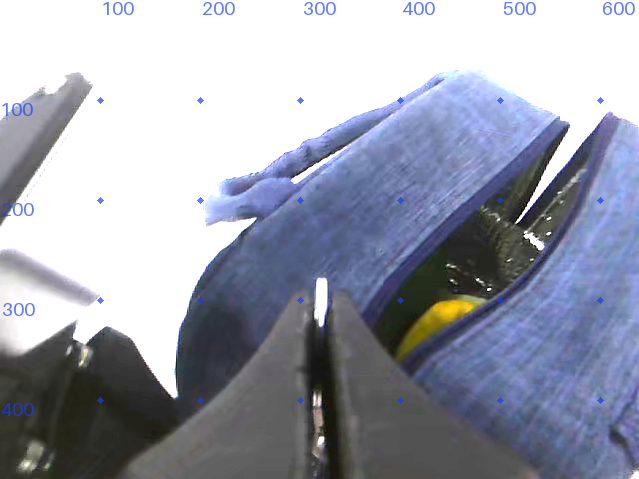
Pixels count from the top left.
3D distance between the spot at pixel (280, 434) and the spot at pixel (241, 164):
18 inches.
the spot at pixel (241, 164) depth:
20 inches.
